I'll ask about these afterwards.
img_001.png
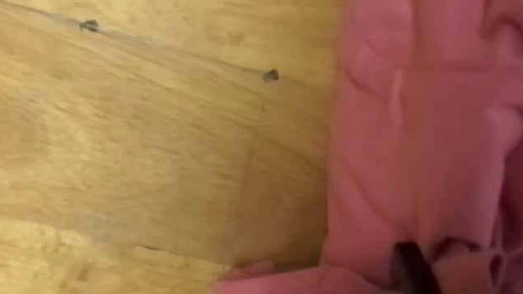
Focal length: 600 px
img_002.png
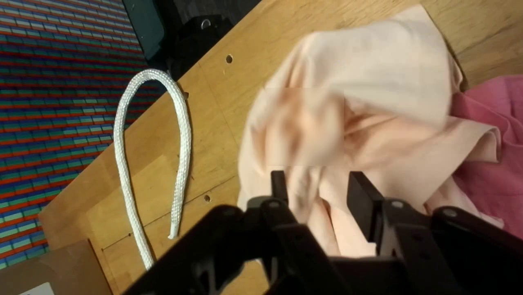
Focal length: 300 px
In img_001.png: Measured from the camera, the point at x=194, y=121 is 0.234 m away.
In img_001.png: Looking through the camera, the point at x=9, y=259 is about 0.228 m away.
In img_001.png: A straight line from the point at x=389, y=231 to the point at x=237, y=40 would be 0.101 m long.
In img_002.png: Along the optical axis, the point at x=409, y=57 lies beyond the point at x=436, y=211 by 0.089 m.
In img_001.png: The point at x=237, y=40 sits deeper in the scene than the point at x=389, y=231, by 0.060 m.
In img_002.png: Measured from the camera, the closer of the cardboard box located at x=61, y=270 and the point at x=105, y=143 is the cardboard box located at x=61, y=270.
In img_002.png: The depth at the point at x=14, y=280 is 0.462 m.
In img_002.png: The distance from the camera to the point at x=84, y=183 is 0.551 m.
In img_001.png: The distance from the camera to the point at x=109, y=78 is 0.234 m.
